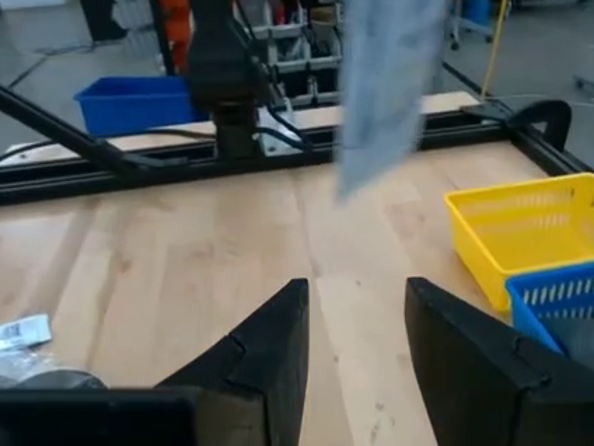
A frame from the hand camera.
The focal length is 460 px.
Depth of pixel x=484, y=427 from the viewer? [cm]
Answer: About 6.7cm.
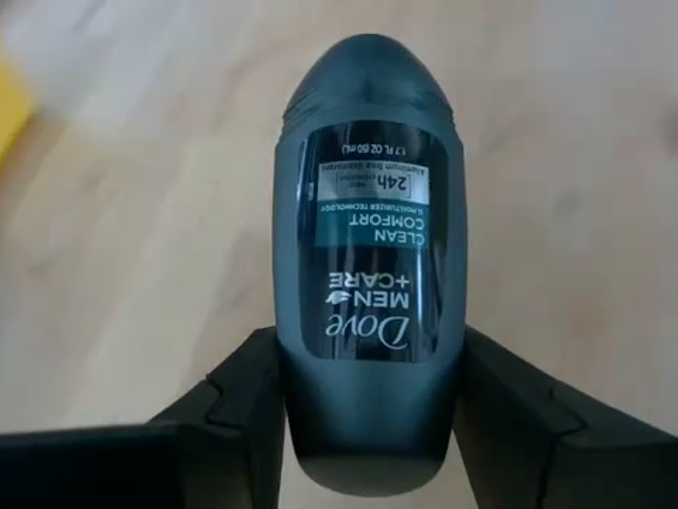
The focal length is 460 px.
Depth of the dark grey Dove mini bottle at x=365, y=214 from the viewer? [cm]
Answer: About 8.8cm.
